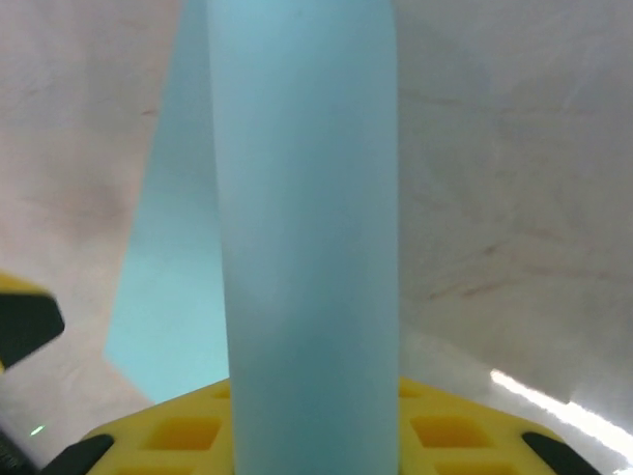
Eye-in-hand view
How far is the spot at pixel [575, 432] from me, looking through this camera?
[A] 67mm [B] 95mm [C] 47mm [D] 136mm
B
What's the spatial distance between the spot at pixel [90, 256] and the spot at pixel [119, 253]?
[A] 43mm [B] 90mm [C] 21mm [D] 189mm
C
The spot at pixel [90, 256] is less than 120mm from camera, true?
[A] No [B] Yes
A
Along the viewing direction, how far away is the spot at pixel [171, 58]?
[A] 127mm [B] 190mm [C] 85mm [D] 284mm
A
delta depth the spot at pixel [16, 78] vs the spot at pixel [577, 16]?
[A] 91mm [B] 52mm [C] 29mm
A
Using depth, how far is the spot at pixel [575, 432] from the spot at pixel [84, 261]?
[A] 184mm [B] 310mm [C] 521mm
A
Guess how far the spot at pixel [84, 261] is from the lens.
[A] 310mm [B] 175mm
B
